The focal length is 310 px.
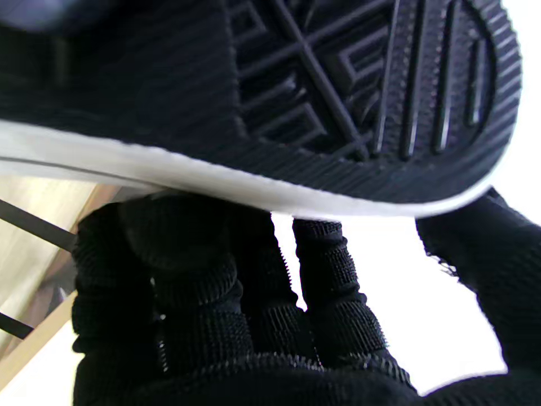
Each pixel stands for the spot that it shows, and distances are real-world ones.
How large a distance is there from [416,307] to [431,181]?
379mm

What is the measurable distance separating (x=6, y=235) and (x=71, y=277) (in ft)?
0.370

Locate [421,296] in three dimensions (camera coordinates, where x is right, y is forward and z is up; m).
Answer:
(0.191, 0.390, -0.118)

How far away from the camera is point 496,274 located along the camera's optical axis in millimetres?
64

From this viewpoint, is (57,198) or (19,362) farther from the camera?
(57,198)

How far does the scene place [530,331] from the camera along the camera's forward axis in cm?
5.8

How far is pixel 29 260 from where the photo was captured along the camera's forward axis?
38.4 cm

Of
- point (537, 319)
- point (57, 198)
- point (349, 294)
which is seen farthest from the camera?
point (57, 198)

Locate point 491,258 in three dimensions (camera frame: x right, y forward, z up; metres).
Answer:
(0.047, 0.065, -0.012)

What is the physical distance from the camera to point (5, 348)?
0.399m

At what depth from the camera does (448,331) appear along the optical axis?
380mm

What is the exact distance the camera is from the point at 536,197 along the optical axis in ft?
1.379

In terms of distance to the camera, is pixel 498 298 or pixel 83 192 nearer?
pixel 498 298

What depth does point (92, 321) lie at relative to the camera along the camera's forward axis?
77 millimetres

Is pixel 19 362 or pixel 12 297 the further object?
pixel 12 297

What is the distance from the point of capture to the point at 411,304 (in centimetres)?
39.1

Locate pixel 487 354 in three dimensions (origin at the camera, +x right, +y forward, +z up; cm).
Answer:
(26.2, 37.3, -18.3)

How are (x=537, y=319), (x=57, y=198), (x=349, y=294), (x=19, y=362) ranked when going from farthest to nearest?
(x=57, y=198)
(x=19, y=362)
(x=349, y=294)
(x=537, y=319)

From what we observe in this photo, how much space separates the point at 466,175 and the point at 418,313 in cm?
37.8

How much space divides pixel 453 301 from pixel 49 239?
436 millimetres

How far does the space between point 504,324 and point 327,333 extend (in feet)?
0.164

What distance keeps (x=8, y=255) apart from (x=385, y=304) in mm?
455

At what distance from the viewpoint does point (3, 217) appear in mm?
241
